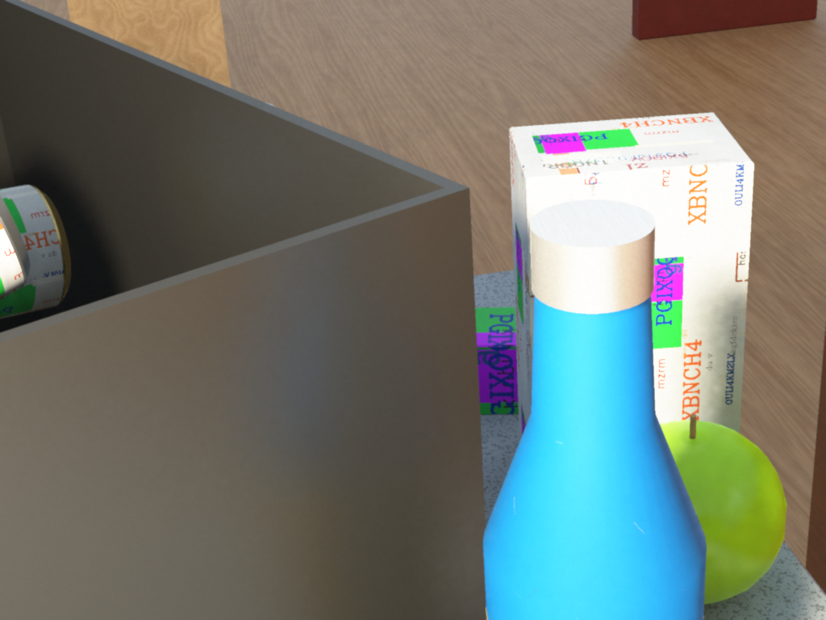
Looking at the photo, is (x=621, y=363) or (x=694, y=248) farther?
(x=694, y=248)

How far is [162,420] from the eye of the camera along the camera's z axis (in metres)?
0.341

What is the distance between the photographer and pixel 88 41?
564 mm

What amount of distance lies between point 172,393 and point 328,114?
294.9cm

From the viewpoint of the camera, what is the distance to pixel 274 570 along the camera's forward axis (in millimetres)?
380

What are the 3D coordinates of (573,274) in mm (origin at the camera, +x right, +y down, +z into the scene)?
(37, -8, 312)

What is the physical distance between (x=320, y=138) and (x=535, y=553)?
158mm

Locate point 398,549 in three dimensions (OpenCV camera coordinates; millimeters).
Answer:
(-5, 73, 407)

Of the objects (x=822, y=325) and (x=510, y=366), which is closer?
(x=510, y=366)

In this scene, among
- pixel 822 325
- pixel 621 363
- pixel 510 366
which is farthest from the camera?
pixel 822 325

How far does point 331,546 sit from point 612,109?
284.5 centimetres

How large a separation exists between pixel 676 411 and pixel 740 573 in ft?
0.278

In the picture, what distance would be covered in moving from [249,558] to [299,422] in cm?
4.1

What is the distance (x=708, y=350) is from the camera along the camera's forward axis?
564 millimetres

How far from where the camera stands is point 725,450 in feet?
1.717

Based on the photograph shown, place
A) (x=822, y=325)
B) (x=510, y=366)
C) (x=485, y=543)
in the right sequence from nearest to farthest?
(x=485, y=543) → (x=510, y=366) → (x=822, y=325)

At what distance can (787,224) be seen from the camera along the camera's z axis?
97.40 inches

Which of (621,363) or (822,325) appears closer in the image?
(621,363)

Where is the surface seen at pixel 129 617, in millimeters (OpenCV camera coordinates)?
(-75, 82, 355)

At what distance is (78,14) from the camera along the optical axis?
199.2 centimetres

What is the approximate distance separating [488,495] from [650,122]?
7.39 inches

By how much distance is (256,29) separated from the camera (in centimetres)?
403.7

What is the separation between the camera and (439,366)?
0.392 meters
